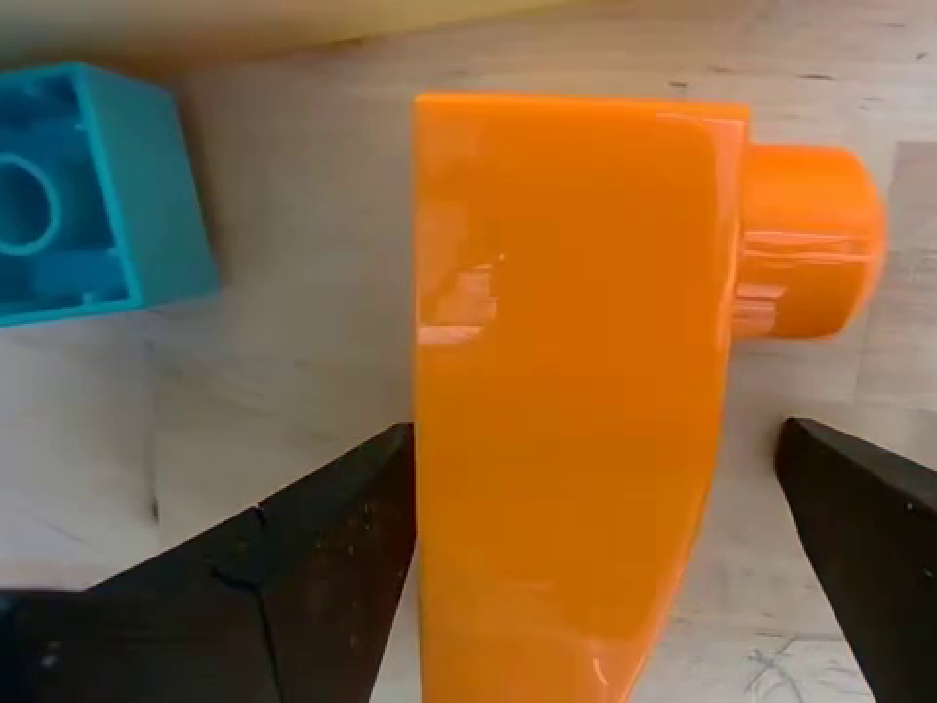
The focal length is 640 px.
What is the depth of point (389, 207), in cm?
10.3
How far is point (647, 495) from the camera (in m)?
0.08
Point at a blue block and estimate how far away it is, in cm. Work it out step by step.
Pixel: (69, 215)
Opposite edges: (47, 68), (78, 314)
Size in pixels = √((78 − 47)² + (314 − 68)²) = 248 px
True size ≈ 3.2 cm
Distance = focal length × true size ÷ size in pixels = 640 × 3.2 ÷ 248 = 8.3 cm
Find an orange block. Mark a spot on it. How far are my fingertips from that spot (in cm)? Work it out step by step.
Where the fingertips would meet: pixel (622, 459), depth ≈ 10.9 cm
Orange block: pixel (629, 235), depth ≈ 7.2 cm
Forward = object depth − fingertip depth = 7.2 − 10.9 = -3.7 cm
Right of the fingertips ≈ -0.3 cm
Down from the fingertips ≈ -3.2 cm
Straight-line distance = √(forward² + right² + down²) = √((-3.7)² + (-0.3)² + (-3.2)²) = 4.9 cm
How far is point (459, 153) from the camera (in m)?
0.07
